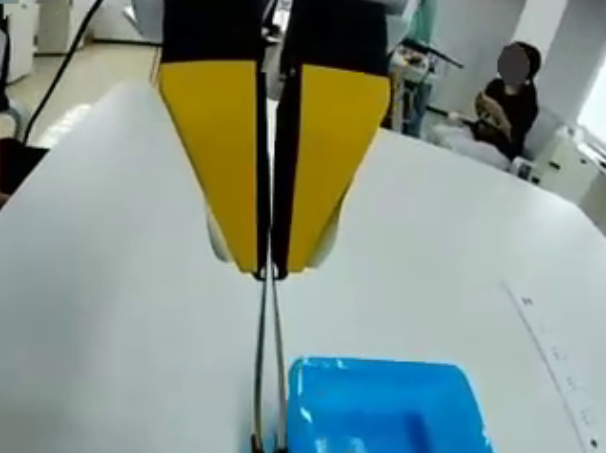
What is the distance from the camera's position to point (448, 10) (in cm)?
371.5

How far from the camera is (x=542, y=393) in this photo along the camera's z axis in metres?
0.322

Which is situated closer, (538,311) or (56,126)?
(538,311)

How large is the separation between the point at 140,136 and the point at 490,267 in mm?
493

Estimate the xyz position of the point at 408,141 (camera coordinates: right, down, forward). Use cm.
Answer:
(21.8, -18.0, 80.6)

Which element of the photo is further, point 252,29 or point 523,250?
point 523,250

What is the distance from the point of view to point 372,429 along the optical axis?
24.4 cm

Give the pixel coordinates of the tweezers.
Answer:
(267, 345)

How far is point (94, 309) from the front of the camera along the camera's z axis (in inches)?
10.28

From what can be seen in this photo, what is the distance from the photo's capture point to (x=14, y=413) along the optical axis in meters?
0.175

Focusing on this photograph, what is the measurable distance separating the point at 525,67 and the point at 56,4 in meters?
3.893

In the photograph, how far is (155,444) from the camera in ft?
0.640

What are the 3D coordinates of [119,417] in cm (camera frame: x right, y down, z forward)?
(-10.9, 11.0, 20.1)

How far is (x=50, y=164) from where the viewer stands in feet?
1.317

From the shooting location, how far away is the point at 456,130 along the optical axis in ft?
7.214

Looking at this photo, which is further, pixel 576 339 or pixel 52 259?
pixel 576 339

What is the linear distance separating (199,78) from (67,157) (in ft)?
1.424

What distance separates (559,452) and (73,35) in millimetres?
4563
